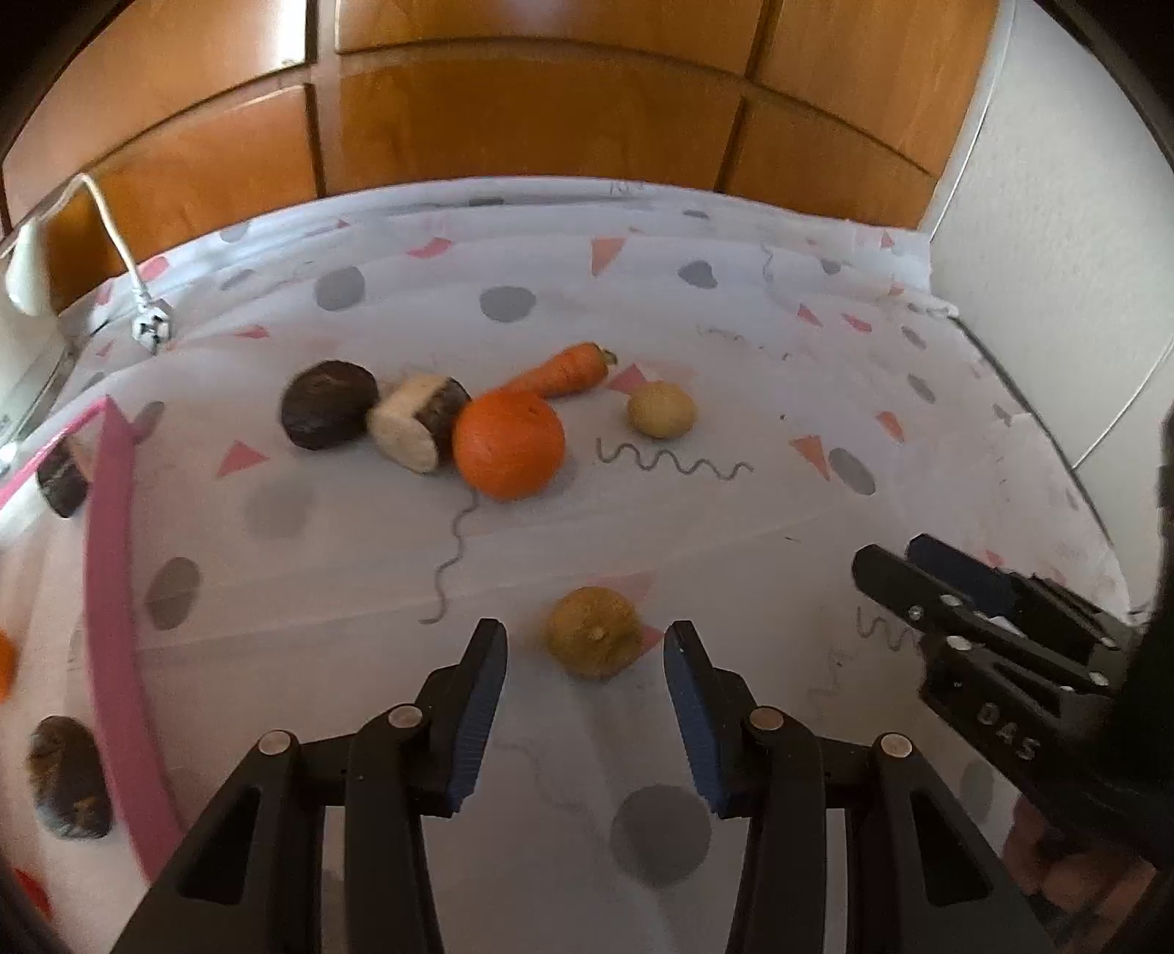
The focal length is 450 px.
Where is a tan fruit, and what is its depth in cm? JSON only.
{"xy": [593, 632], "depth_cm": 11.5}
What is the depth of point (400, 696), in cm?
11.5
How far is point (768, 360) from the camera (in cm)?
23.8
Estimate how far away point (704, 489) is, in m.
0.177
